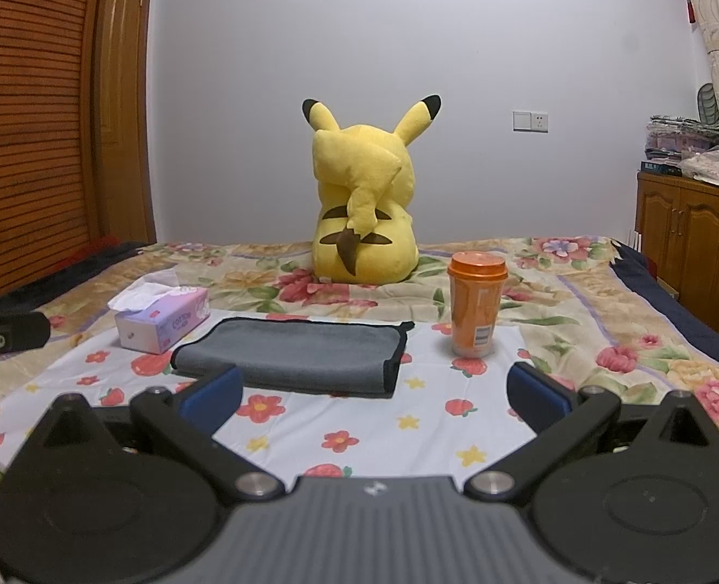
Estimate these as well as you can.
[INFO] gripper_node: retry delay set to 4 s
Input: Which is the more distant of the point at <227, 239> and the point at <374, 333>?
Output: the point at <227, 239>
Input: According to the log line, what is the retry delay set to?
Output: 4 s
Input: Looking at this photo, what's the depth of the Pikachu plush at <361, 199>?
Output: 80.2 centimeters
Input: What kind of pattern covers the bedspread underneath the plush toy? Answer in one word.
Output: Floral
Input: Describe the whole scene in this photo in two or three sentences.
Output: A gripper with dark jaws faces a bed where a large yellow plush toy sits with its back to the camera. In front of it are a tissue box, a folded grey cloth with dark edging and an orange cup with a lid. Wooden furniture stands on both sides of the room, and the wall behind is plain.
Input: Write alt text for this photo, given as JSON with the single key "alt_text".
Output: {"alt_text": "View from a gripper of a bed with a yellow plush toy, a tissue box, a folded grey cloth and an orange cup"}
